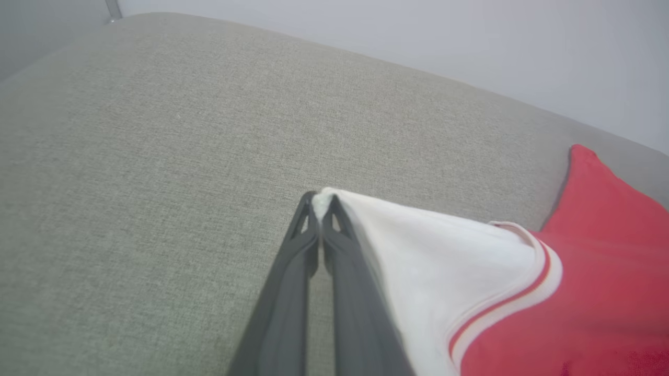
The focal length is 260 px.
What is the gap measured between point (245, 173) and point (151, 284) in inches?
3.61

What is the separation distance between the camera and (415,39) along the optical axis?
52.4 cm

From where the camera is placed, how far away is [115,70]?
248 mm

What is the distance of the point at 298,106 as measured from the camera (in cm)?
25.9

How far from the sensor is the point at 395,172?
0.226 m

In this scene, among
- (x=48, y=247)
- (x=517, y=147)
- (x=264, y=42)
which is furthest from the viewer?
(x=264, y=42)

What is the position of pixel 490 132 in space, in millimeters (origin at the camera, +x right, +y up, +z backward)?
(189, 58, -305)

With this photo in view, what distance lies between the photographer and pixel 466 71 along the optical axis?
21.98 inches

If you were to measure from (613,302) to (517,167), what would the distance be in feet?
0.460

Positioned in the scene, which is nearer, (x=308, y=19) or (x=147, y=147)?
(x=147, y=147)

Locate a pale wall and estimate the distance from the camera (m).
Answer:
(418, 31), 0.511 m

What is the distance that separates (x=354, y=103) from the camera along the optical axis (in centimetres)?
28.3

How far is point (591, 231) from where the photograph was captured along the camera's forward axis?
9.35 inches

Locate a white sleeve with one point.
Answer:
(444, 260)

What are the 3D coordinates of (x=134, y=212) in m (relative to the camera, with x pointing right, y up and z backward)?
(-0.128, -0.021, -0.163)

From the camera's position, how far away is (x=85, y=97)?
8.49 inches

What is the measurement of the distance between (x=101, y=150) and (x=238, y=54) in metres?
0.188

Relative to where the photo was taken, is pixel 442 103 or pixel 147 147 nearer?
pixel 147 147

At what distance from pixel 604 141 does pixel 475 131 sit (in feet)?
0.927
